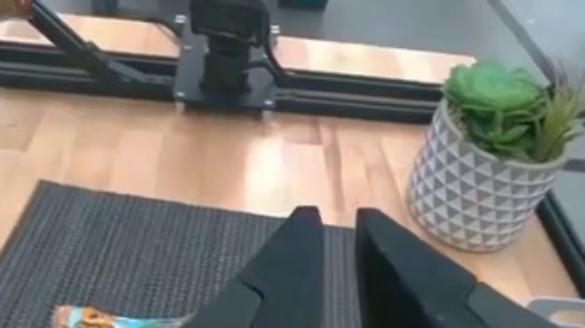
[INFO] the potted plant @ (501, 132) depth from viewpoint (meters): 0.51
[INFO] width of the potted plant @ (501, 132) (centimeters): 12
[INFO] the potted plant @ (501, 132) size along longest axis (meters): 0.18
